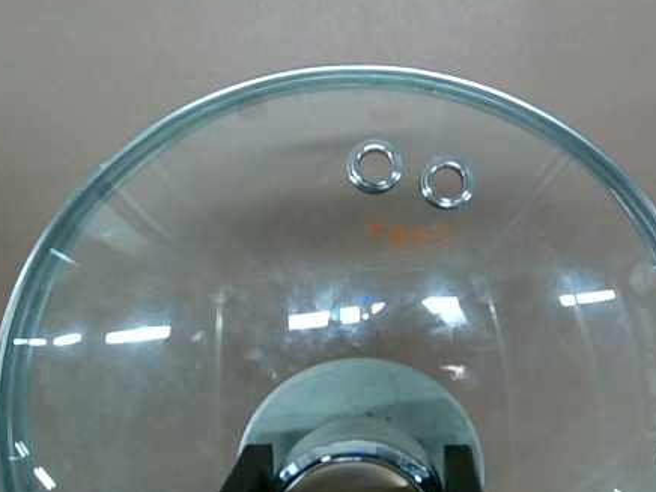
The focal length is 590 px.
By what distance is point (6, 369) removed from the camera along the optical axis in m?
0.198

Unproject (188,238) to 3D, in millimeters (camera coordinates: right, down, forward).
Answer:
(-48, -3, 209)

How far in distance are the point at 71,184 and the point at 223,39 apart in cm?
12.3

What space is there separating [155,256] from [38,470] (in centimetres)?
8.2

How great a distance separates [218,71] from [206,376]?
7.45 inches

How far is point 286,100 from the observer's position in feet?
0.628

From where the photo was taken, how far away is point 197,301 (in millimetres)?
215

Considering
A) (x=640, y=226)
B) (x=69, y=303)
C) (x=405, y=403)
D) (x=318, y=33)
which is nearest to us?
(x=405, y=403)

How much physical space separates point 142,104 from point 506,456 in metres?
0.269

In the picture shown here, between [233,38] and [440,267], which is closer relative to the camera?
[440,267]

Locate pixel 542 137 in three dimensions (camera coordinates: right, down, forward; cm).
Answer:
(6.9, -3.5, 18.1)

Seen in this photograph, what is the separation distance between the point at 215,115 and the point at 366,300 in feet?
0.269

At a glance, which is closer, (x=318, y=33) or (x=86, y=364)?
(x=86, y=364)

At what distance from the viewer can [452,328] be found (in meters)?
0.206

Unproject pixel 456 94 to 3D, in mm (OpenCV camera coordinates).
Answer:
(41, -48, 183)

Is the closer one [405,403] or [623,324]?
[405,403]

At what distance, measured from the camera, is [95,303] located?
0.206 metres

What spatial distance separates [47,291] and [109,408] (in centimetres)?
4.7

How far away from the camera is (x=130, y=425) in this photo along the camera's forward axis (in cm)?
21.4

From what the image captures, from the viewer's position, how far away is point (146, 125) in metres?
0.347

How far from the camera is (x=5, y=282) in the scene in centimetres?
37.5

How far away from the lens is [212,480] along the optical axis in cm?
21.7

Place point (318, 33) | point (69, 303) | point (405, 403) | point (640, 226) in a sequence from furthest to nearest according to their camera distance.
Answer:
point (318, 33), point (69, 303), point (640, 226), point (405, 403)
